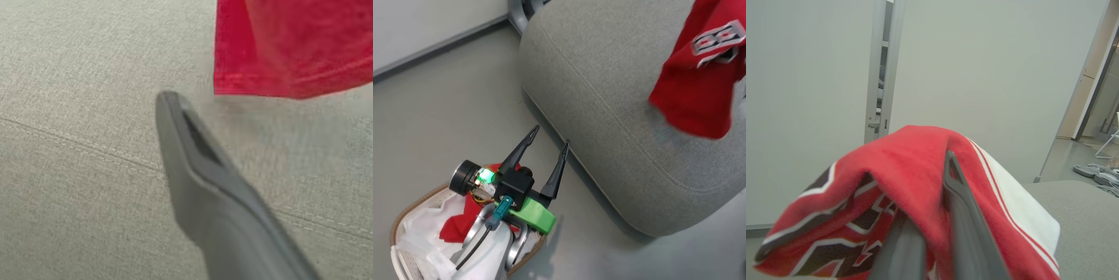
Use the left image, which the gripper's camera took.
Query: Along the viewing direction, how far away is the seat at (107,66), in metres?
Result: 0.389 metres
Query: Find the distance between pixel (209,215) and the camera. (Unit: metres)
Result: 0.085 metres
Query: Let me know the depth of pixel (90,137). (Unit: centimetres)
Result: 34.6 centimetres
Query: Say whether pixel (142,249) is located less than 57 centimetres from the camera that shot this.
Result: yes
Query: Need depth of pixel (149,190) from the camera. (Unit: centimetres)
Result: 33.3 centimetres
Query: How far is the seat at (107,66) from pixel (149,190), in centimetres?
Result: 12.1 centimetres
